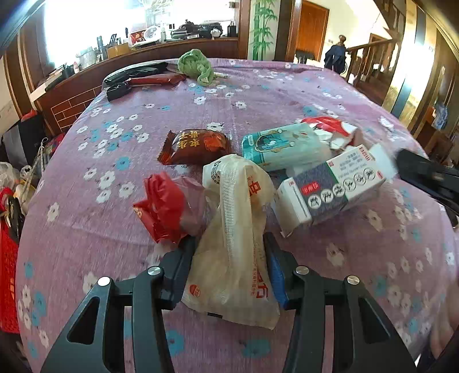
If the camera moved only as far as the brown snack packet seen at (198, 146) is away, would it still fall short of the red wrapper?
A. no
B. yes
A
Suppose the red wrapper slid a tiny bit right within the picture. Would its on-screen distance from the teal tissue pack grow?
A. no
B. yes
A
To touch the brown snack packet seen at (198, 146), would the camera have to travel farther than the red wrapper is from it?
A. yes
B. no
A
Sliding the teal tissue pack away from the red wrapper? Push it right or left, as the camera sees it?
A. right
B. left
A
